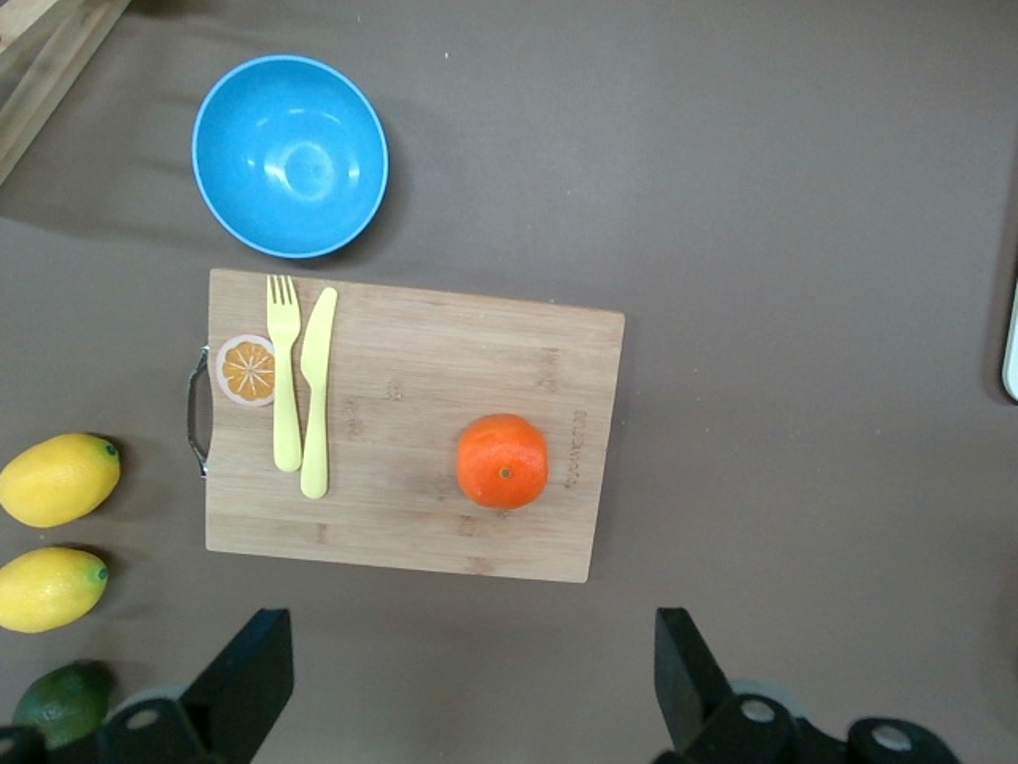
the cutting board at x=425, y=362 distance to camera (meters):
0.498
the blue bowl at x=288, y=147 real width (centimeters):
13.3
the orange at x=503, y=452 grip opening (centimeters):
6.7
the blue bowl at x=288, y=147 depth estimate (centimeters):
46.1
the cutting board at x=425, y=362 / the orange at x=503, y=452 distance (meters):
0.103
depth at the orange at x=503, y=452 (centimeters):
45.7
